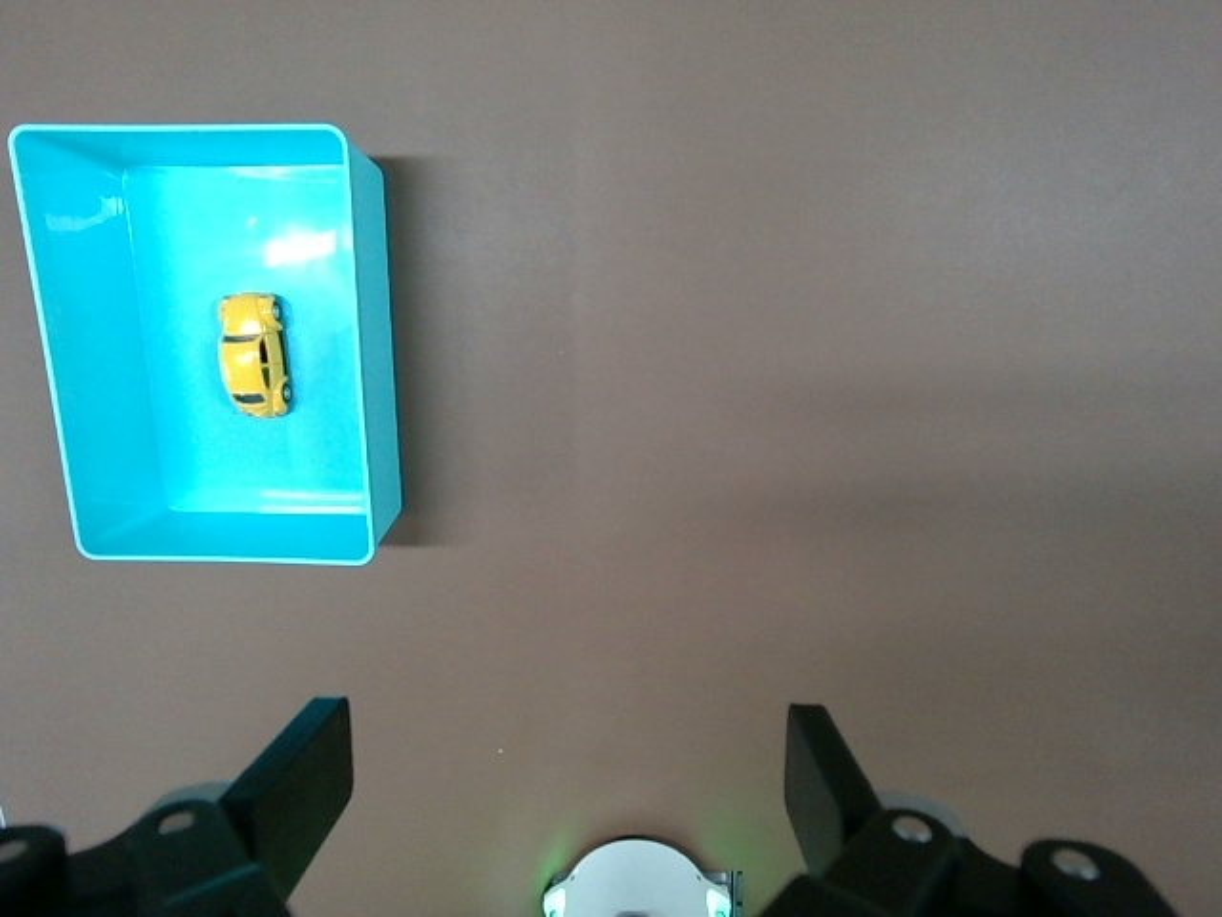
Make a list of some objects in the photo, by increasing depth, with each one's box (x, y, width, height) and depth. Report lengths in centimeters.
1. yellow toy car: [220, 292, 72, 126], 61.0 cm
2. blue plastic bin: [10, 124, 391, 440], 62.3 cm

